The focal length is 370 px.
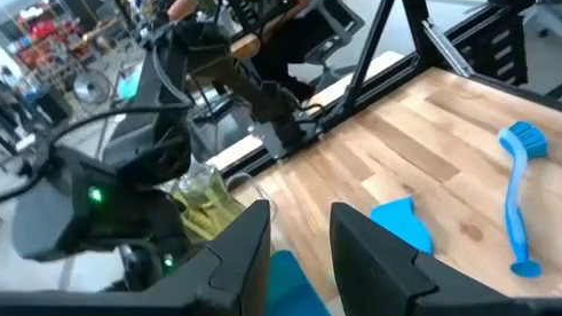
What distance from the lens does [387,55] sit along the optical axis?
3.112 ft

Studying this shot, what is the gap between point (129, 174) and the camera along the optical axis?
0.996 feet

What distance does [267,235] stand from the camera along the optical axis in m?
0.086

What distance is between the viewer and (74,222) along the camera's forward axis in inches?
9.42

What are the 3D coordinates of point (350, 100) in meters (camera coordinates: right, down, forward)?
(0.156, -0.130, 0.838)

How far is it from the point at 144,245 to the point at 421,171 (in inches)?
19.16

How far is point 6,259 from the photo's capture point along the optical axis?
3045 millimetres

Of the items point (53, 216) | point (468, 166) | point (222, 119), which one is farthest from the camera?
point (222, 119)

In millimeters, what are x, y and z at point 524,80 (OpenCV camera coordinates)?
(609, -193, 932)

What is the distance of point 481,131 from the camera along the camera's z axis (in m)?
0.638

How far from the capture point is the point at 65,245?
241 mm

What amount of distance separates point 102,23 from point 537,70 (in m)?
4.973

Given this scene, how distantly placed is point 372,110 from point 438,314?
2.665ft

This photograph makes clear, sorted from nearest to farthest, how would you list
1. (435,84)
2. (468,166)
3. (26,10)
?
(468,166) < (435,84) < (26,10)

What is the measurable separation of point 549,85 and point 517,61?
4.022ft

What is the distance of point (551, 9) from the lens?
213.0cm

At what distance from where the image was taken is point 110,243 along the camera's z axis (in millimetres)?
269

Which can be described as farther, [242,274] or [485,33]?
[485,33]

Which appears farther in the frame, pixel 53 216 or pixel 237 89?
pixel 237 89

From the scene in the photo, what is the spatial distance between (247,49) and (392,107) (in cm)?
112.1

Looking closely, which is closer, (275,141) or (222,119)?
(275,141)

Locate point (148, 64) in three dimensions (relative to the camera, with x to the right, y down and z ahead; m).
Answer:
(-0.158, -0.111, 0.435)

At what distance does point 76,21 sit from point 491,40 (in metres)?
5.313
